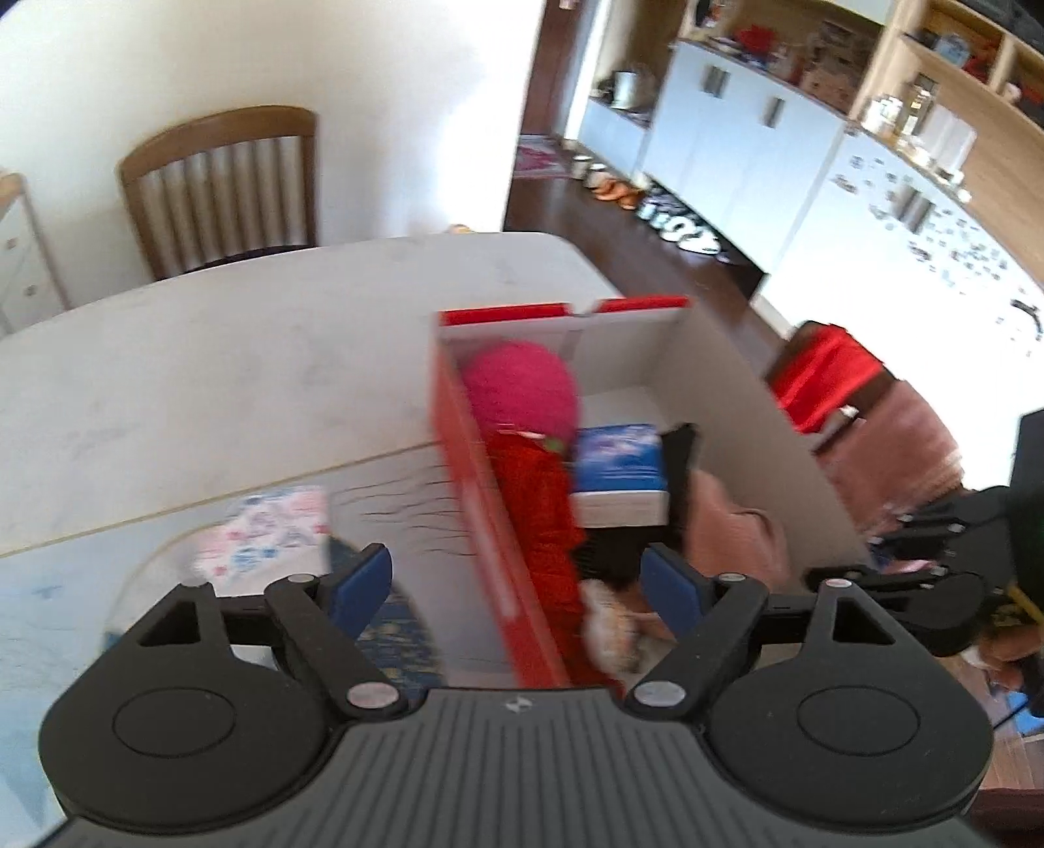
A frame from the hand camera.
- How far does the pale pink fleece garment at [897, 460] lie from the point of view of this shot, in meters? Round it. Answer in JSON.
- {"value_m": 0.50}
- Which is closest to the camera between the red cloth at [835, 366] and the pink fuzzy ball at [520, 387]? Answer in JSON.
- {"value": "pink fuzzy ball"}
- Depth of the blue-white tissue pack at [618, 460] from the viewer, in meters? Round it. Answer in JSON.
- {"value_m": 0.29}
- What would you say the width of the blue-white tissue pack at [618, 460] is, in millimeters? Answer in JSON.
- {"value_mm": 54}
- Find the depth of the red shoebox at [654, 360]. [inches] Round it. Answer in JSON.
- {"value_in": 17}
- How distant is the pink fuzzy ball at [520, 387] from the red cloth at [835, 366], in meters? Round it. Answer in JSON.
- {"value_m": 0.51}
